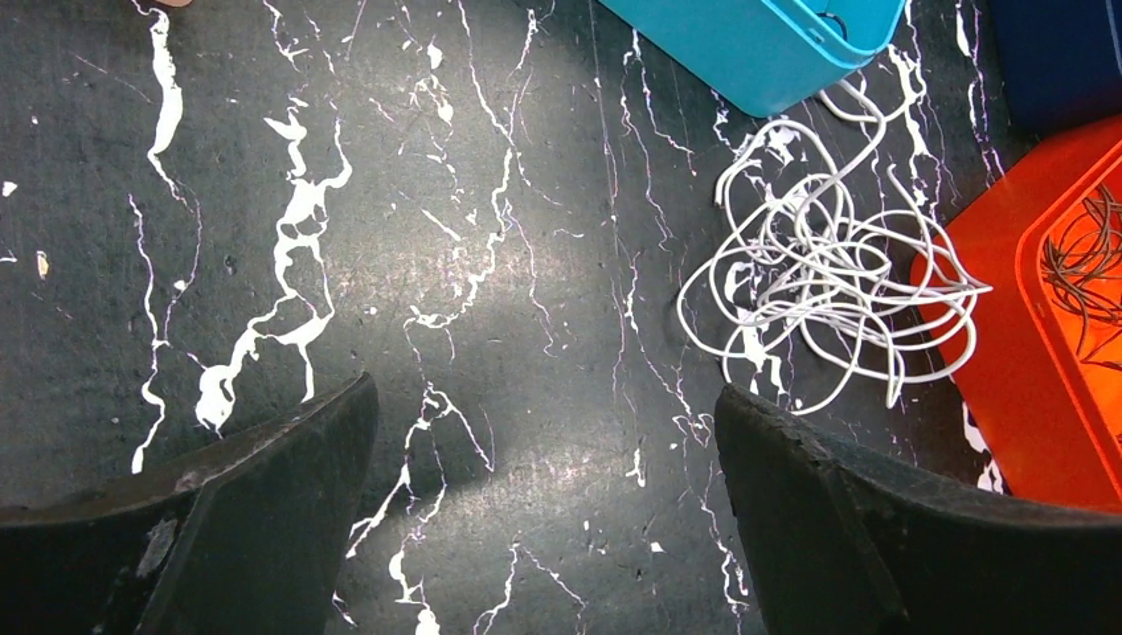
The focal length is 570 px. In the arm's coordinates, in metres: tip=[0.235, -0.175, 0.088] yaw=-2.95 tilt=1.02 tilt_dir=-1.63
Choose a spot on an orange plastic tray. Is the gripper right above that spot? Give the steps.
Orange plastic tray: at (1041, 397)
Where the gripper would land: (472, 386)
Error right in the picture: about 0.272 m
Error up in the picture: about -0.007 m
Picture right, in the arm's axes = (cos(yaw), sin(yaw)) = (cos(-2.95), sin(-2.95)) = (-0.982, -0.190)
Picture up, in the arm's axes = (-sin(yaw), cos(yaw)) = (0.190, -0.982)
Move = error right * picture right + error up * picture up = 0.272 * (-0.982, -0.190) + (-0.007) * (0.190, -0.982) = (-0.268, -0.045) m
Target = tip + move = (0.235, -0.175) + (-0.268, -0.045) = (-0.033, -0.220) m
Length of the move = sqrt((-0.268)^2 + (-0.045)^2) = 0.272 m
Lined up (within 0.02 m)? 0.272 >= 0.02, so no
